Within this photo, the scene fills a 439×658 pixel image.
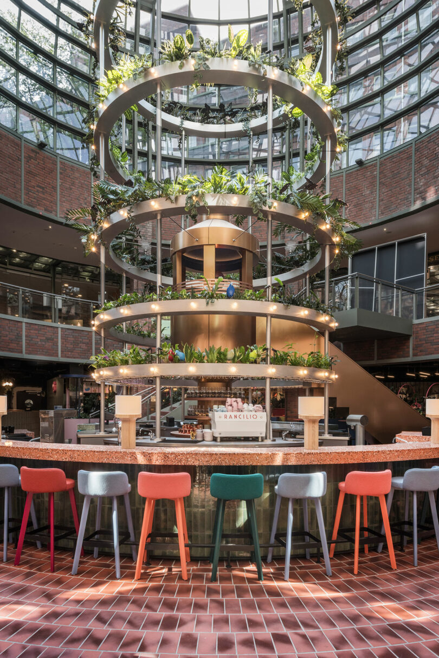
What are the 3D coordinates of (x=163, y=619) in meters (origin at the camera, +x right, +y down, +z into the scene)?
(-0.42, 2.18, 3.48)

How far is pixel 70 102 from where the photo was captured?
14.7m

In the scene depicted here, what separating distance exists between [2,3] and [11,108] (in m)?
2.84

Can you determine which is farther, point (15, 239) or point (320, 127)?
point (15, 239)

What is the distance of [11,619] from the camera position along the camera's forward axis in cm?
347

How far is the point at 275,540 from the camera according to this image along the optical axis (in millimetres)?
4777

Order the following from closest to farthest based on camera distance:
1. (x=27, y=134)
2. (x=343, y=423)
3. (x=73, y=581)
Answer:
(x=73, y=581)
(x=343, y=423)
(x=27, y=134)

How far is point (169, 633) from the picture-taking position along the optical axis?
3.27 metres

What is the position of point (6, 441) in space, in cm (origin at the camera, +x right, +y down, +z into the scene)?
(-258, 136, 561)

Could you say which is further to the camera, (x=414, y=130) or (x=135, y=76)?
(x=414, y=130)

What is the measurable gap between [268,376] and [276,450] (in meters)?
1.09

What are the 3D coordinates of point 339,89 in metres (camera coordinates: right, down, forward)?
(4.14, -8.28, 15.97)

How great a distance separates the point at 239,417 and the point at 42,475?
2.28 metres

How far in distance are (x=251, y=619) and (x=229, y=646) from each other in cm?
42

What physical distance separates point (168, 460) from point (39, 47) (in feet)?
46.6

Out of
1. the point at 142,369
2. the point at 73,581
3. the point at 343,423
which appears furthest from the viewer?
the point at 343,423

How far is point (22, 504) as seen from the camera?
5395mm

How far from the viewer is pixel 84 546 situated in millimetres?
4512

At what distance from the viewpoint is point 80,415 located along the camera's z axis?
13.4 meters

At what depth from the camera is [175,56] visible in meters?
5.64

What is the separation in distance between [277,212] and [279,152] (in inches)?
430

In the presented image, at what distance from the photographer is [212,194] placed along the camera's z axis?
569 cm
